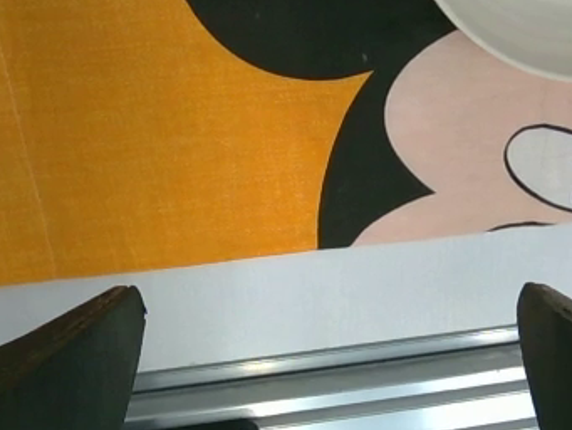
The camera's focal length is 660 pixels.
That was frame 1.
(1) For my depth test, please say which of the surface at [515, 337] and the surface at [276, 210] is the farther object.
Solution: The surface at [515, 337]
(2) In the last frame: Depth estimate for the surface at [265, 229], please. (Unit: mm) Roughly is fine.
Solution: 317 millimeters
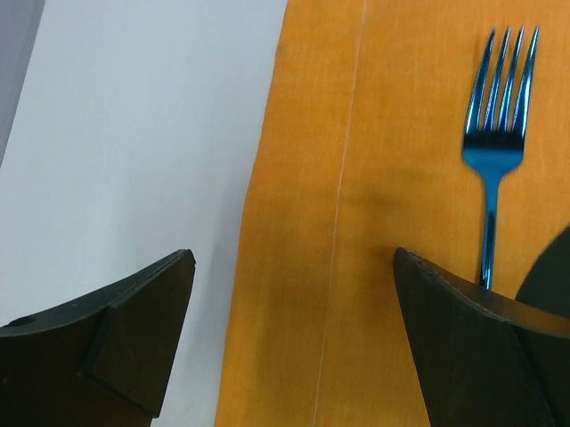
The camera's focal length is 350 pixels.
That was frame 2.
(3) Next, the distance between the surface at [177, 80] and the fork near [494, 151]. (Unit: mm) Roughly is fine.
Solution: 173 millimeters
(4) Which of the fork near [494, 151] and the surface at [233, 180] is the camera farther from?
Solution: The surface at [233, 180]
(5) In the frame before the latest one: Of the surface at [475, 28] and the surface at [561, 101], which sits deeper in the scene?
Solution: The surface at [561, 101]
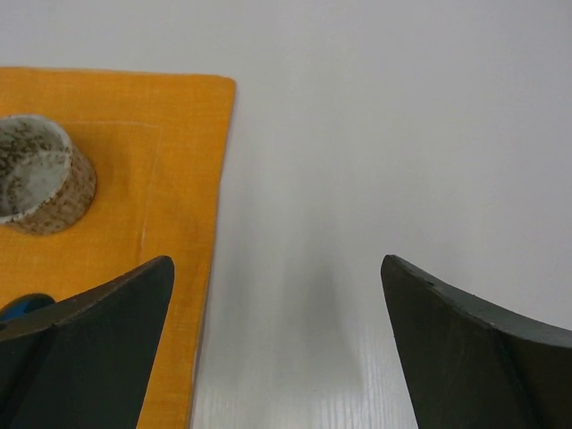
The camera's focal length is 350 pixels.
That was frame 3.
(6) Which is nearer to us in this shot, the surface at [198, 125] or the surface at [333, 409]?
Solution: The surface at [333, 409]
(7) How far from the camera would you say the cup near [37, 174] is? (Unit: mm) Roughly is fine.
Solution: 237 millimeters
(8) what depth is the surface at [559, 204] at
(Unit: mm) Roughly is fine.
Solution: 243 millimeters
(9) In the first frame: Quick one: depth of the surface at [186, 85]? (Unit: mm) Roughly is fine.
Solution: 285 millimeters
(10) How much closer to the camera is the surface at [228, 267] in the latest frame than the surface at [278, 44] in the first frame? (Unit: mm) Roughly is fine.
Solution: 58 millimeters
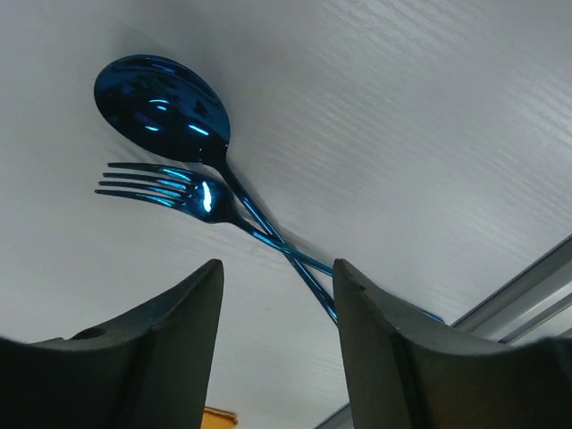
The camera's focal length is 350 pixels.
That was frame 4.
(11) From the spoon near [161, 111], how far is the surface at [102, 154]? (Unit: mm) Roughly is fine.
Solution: 48 millimeters
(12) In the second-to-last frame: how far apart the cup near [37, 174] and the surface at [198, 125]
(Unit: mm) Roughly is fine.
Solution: 115 millimeters
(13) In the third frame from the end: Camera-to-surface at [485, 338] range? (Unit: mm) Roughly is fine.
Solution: 77 millimeters
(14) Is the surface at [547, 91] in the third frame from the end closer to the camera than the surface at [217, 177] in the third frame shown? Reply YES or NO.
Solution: YES
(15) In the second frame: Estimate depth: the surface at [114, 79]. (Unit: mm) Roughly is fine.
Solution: 223 millimeters
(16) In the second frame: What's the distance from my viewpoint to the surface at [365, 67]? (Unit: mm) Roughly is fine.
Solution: 169 millimeters
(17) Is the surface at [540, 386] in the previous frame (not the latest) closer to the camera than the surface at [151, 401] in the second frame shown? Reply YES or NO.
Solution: YES
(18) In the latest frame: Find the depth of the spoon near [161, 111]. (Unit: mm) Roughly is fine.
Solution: 123 millimeters
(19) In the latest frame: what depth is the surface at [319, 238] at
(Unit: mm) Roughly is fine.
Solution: 182 millimeters
